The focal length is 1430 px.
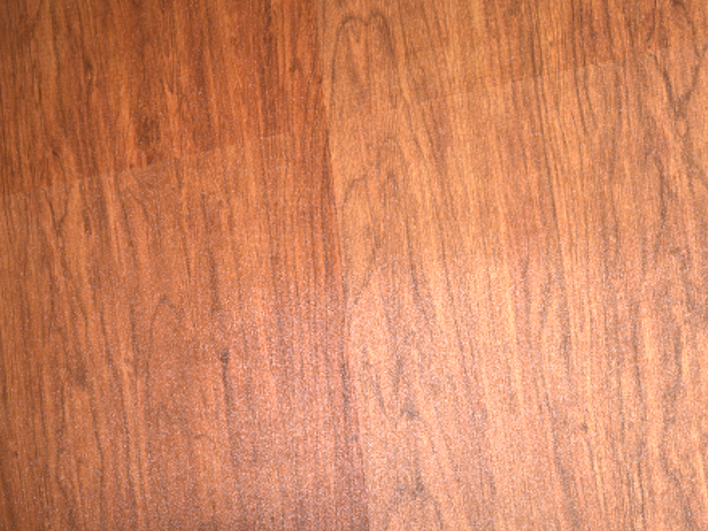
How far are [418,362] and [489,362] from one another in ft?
0.59

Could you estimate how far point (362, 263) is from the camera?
328cm

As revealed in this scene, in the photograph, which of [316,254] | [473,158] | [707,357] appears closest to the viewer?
[707,357]

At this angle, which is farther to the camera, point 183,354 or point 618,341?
point 183,354

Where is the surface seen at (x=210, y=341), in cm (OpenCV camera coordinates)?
(-36, 19, 355)

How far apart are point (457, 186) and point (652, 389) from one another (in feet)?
2.00

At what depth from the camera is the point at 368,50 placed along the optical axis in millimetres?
3257

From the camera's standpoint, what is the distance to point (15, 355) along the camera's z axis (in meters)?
3.98

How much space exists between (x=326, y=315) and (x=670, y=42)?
999 mm

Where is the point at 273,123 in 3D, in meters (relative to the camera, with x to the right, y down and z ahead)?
(-0.19, -0.34, 3.42)

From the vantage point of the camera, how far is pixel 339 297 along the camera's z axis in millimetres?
3321

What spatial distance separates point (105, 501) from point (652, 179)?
174cm

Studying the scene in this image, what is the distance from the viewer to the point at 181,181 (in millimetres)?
3597

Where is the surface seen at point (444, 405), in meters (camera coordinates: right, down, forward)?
(0.20, 0.31, 3.16)

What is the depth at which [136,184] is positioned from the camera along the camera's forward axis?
3.69m

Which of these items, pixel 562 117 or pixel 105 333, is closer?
pixel 562 117

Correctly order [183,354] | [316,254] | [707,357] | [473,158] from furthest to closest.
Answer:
[183,354] > [316,254] > [473,158] > [707,357]

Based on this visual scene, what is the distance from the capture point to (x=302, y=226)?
3380 mm

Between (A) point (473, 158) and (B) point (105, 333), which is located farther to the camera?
(B) point (105, 333)

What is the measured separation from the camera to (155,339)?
366cm

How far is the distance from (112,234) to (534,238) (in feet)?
4.07

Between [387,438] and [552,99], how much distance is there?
84 cm

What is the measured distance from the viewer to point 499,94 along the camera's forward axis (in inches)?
121
